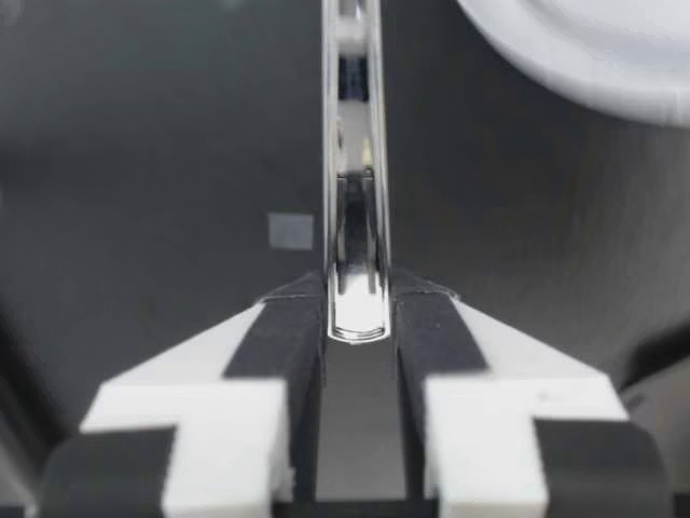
Relative to the camera, the point at <80, 343> is deeper than the point at <512, 131> by 12 centimetres.
The distance separating the point at <512, 131> and the point at <456, 254> is roughly 7 centimetres.
Of the point at <272, 51> and the point at <28, 139>, the more remote from the camera is the point at <28, 139>.
